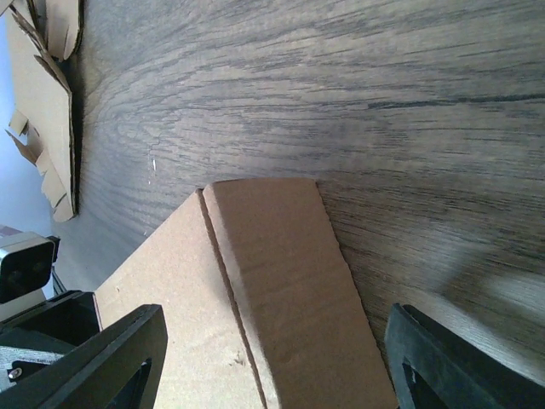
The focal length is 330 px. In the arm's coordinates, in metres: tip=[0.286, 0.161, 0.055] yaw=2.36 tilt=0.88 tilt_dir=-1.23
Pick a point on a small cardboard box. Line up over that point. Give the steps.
Small cardboard box: pixel (244, 268)
Where the gripper would land: (291, 318)
Offset right in the image ≈ -0.011 m
Offset up in the image ≈ 0.014 m
Image right, in the arm's axes = (cos(yaw), sin(yaw)) = (cos(2.36), sin(2.36)) = (-0.710, 0.704)
Image up, in the arm's axes = (-sin(yaw), cos(yaw)) = (-0.704, -0.710)
Move = offset right × image right + offset up × image up = -0.011 × (-0.710, 0.704) + 0.014 × (-0.704, -0.710) = (-0.002, -0.018) m
Target = tip + move = (0.286, 0.161) + (-0.002, -0.018) = (0.284, 0.143) m
Distance to move = √((-0.002)² + (-0.018)²) = 0.018 m
Lined up already (within 0.02 m)? 0.018 < 0.02, so yes
